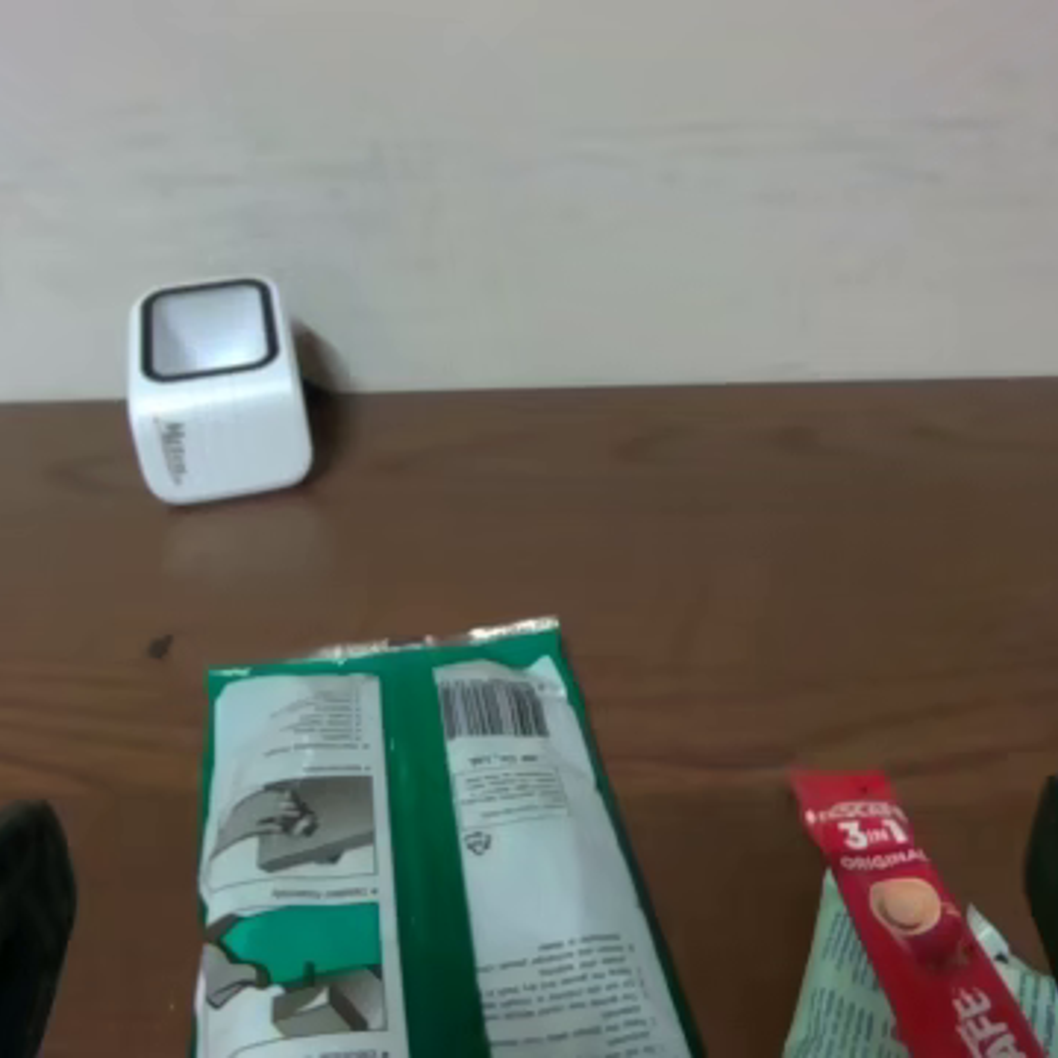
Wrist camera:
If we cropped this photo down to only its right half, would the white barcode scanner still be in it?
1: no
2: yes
1
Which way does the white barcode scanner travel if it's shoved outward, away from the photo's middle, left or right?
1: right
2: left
2
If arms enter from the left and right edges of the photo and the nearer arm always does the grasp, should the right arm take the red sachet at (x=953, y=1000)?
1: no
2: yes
2
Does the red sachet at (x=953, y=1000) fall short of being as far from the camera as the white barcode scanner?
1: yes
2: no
1
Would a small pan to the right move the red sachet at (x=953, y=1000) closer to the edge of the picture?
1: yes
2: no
2
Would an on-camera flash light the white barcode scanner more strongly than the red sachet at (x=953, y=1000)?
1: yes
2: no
2
